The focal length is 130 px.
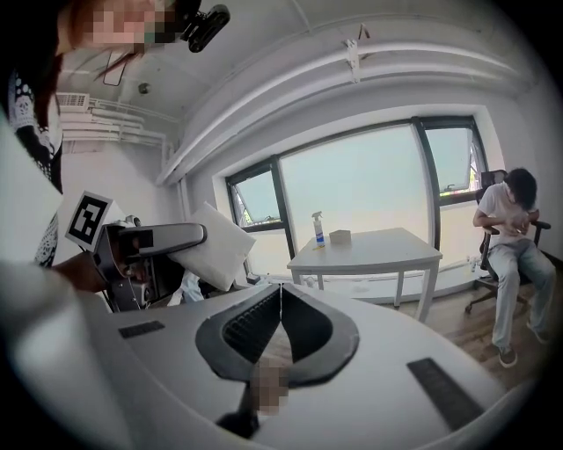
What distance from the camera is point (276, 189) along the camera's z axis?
162.6cm

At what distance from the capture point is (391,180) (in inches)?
43.04

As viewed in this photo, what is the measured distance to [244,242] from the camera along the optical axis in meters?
0.189

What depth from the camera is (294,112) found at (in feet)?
3.630

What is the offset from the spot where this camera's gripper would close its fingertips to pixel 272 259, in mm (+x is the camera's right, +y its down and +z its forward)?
(-142, 506, 1813)

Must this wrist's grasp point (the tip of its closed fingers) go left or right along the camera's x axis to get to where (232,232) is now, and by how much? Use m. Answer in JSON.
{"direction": "left", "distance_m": 0.063}

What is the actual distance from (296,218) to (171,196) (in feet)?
7.559

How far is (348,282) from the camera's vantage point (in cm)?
141.1

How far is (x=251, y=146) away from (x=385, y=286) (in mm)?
2155

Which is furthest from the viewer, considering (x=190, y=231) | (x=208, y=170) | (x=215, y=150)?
(x=208, y=170)

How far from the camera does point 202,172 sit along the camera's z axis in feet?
6.278

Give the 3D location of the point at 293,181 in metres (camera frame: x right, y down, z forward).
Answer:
(0.137, -0.503, 1.606)

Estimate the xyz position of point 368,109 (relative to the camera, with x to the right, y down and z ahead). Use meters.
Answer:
(0.725, -0.953, 0.805)

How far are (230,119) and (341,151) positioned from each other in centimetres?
119.7

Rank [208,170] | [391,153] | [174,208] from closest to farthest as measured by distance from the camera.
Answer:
[391,153] → [208,170] → [174,208]

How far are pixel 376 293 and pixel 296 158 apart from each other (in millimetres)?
1751

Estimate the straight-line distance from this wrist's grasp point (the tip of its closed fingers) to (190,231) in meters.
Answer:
0.116

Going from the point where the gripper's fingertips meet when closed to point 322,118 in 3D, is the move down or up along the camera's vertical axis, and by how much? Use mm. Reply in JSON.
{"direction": "up", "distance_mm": 995}

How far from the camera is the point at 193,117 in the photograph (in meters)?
1.568

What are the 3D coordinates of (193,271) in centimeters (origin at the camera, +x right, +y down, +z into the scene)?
(-11.8, 6.6, 15.3)

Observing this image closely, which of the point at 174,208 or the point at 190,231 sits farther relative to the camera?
the point at 174,208

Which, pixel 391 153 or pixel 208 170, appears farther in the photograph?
pixel 208 170

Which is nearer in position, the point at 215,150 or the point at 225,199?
the point at 215,150

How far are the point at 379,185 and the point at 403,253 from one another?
94.0cm

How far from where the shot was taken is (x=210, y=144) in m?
1.274

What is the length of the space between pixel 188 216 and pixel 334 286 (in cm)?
243.8

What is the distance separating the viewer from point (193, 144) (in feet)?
3.855
